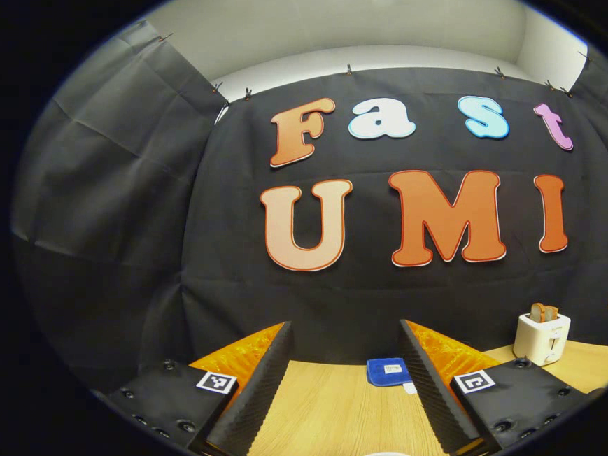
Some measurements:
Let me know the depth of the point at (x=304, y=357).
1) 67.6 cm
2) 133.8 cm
1) 67.6 cm

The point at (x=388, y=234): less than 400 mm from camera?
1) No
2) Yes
1) No

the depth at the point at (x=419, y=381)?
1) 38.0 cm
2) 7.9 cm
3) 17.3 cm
2) 7.9 cm

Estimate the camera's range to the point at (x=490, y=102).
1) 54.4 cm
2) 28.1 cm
1) 54.4 cm

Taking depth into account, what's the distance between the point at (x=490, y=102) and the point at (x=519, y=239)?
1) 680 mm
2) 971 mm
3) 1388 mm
1) 680 mm

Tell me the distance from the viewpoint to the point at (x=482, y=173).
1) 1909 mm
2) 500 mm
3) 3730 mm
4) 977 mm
2) 500 mm

